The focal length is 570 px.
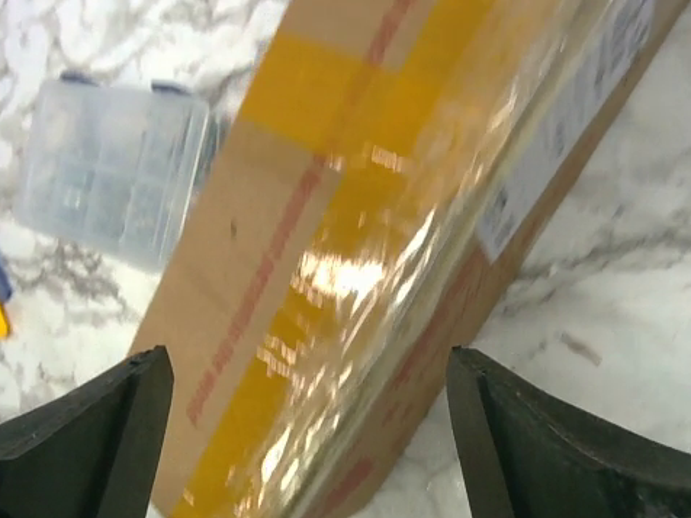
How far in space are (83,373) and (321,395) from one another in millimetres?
371

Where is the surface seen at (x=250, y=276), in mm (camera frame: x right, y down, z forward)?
(-43, 8, 257)

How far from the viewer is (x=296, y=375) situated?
24.0cm

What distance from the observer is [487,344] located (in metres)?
0.344

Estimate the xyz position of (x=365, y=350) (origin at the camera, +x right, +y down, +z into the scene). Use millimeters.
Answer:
(8, 36, 225)

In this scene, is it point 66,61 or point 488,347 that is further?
point 66,61

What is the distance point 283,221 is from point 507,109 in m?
0.102

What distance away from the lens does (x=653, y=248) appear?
30.7cm

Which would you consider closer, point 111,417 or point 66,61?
point 111,417

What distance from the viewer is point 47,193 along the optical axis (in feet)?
1.610

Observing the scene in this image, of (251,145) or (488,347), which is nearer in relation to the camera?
(251,145)

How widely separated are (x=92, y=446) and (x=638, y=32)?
0.888ft

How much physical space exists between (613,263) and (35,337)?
1.717 feet

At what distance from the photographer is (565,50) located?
0.665 ft

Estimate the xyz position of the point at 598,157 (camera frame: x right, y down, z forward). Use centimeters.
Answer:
(14.1, -5.7, 32.4)

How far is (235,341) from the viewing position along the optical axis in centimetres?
25.8

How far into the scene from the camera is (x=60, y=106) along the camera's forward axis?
0.492 m

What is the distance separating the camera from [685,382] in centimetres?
29.3

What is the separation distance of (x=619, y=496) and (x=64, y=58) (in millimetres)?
637

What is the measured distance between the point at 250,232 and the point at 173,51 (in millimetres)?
307

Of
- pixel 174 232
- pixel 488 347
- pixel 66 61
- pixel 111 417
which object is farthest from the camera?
pixel 66 61

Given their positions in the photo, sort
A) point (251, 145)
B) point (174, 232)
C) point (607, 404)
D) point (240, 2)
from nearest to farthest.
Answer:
point (251, 145)
point (607, 404)
point (174, 232)
point (240, 2)

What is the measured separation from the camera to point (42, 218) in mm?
494
